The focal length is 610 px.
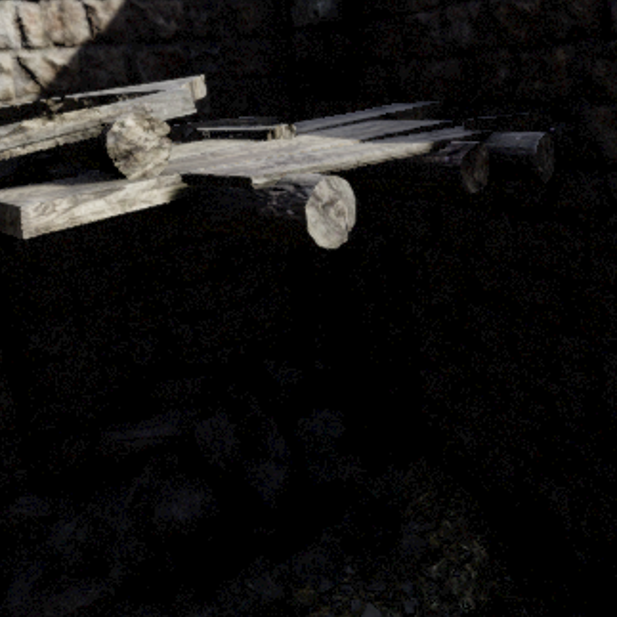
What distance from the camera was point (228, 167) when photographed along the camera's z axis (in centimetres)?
280

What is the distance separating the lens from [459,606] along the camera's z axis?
19.2 feet

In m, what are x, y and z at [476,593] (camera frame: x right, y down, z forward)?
(1.53, 2.47, 5.94)

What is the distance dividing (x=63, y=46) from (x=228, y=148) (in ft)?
12.5

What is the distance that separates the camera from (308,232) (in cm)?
235

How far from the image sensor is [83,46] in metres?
6.21

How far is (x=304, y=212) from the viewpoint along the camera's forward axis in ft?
7.63

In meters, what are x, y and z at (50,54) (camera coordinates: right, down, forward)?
(-2.66, -2.67, 6.09)

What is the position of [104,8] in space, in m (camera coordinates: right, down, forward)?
(-2.19, -3.25, 6.20)

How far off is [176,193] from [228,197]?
0.91 feet

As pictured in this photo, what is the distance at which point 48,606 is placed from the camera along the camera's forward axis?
19.8 feet

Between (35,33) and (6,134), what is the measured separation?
442 centimetres

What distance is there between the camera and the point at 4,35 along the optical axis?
5.85 m

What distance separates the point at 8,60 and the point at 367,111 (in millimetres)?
3786

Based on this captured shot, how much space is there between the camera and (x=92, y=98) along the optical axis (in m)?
3.44

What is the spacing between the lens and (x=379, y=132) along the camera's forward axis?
3.78 metres
